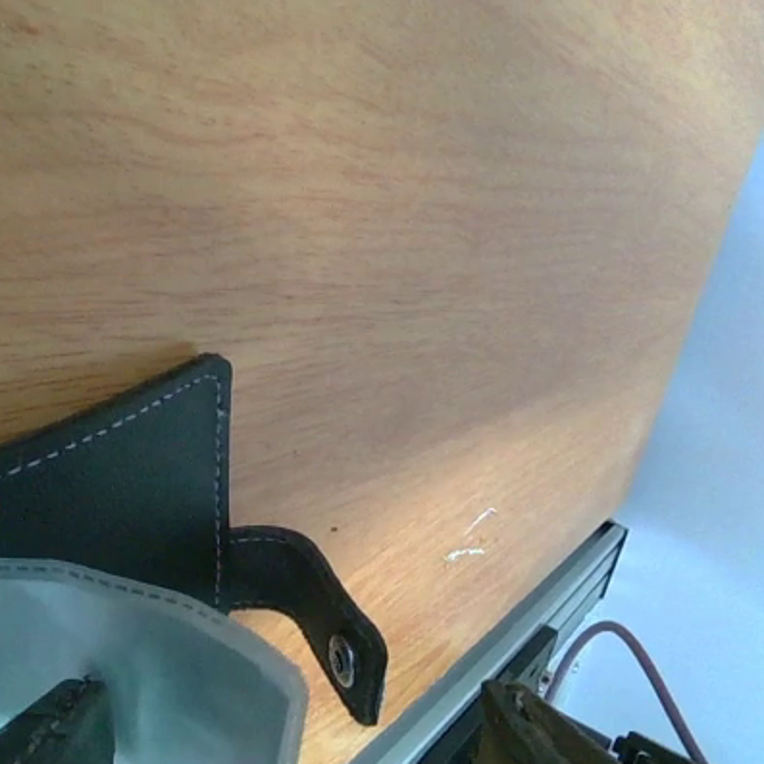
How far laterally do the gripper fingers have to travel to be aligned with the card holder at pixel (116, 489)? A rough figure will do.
0.03 m to the left to line up with the card holder at pixel (116, 489).
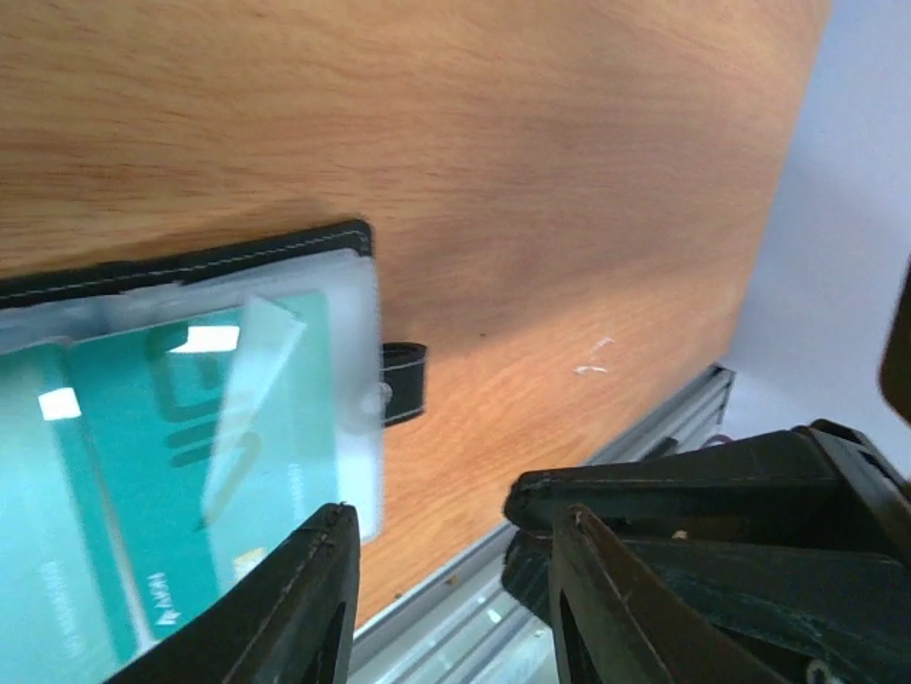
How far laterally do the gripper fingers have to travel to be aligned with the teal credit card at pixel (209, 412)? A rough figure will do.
0.06 m to the left to line up with the teal credit card at pixel (209, 412).
